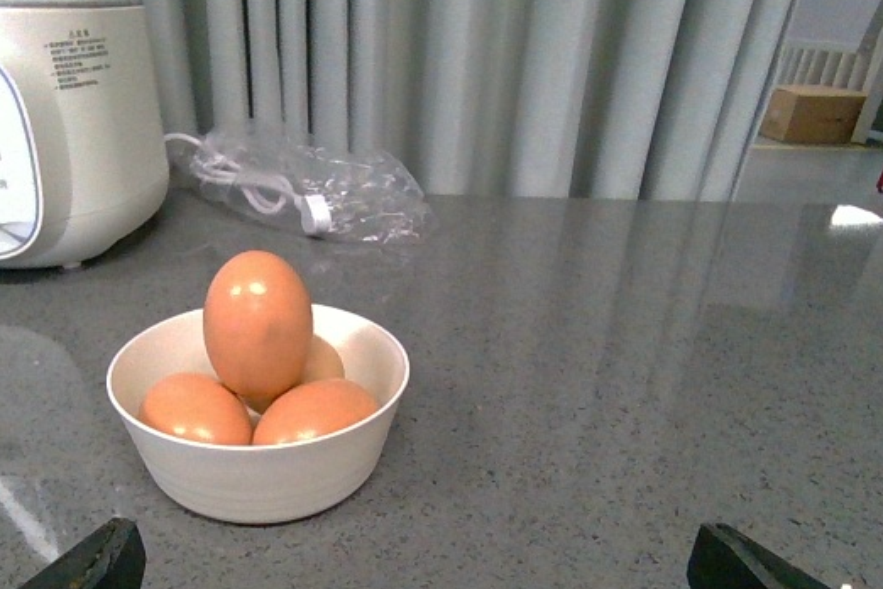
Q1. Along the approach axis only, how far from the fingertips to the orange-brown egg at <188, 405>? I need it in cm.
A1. 13.9 centimeters

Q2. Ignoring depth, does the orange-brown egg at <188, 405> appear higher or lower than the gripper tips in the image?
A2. Higher

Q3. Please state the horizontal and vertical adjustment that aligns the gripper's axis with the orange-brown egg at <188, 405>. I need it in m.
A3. Left by 0.069 meters and down by 0.062 meters

